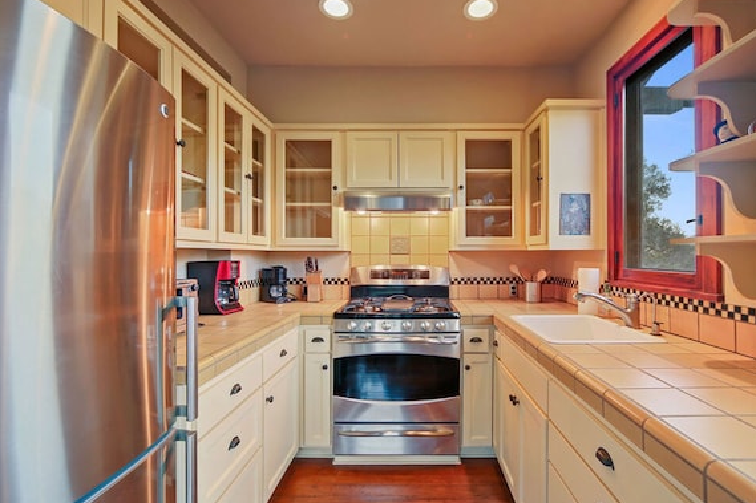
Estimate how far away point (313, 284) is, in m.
2.611
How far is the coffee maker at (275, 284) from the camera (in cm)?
259.4
